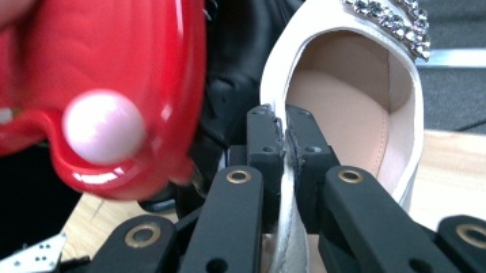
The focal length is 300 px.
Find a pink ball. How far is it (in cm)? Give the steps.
Pixel: (102, 121)
Endpoints: (88, 91), (118, 162)
Apparent size = sqrt((118 - 88)^2 + (162 - 91)^2) = 77 px
Real size ≈ 3.4 cm
Depth = focal length * real size / apparent size = 300 * 3.4 / 77 = 13.2 cm
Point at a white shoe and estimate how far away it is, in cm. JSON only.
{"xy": [341, 72], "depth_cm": 17.1}
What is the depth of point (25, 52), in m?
0.250
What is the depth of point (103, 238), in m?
0.552
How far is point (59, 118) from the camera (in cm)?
20.5
